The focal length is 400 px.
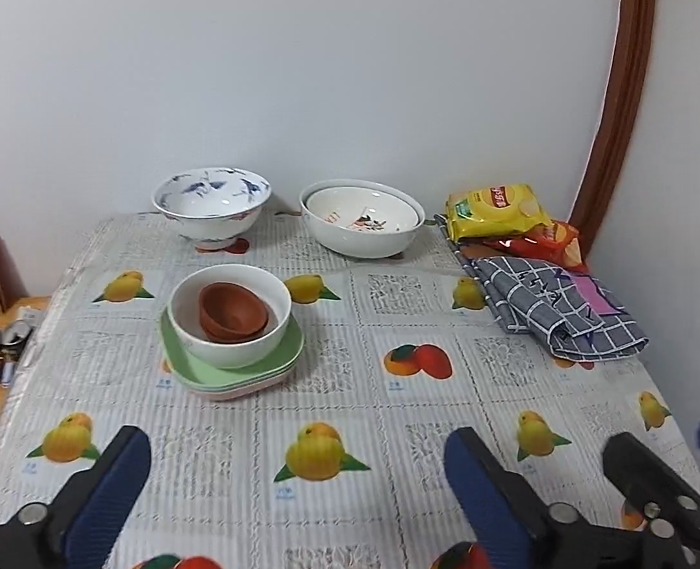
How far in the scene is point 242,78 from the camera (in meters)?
0.562

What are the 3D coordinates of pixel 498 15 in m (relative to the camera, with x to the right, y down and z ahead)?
(0.276, -0.477, 0.548)

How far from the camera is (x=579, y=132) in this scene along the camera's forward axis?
2.303ft

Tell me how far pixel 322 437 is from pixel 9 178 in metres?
0.739

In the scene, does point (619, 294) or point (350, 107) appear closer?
point (350, 107)

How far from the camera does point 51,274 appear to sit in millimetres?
669

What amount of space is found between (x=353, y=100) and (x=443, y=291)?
0.344 metres

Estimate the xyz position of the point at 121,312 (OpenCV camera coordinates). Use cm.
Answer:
(-28.6, 3.0, 44.1)

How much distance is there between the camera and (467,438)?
0.107 meters

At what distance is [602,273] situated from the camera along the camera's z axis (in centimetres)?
76.6

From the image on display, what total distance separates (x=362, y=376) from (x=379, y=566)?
0.673ft

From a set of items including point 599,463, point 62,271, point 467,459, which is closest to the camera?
point 467,459

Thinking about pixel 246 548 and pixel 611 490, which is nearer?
pixel 246 548

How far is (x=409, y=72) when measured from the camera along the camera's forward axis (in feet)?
1.979

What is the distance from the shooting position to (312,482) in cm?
31.4

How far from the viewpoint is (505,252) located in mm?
687

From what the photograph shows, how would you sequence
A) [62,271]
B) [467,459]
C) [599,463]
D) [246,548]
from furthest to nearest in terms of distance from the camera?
[62,271] > [599,463] > [246,548] > [467,459]

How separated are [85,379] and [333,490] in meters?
0.289

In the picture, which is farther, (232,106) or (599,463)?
(232,106)

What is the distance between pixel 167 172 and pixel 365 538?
0.626m

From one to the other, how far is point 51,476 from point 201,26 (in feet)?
2.079

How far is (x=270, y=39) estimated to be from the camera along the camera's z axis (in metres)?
0.532

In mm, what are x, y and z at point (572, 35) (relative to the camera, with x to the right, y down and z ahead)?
(449, -491, 572)
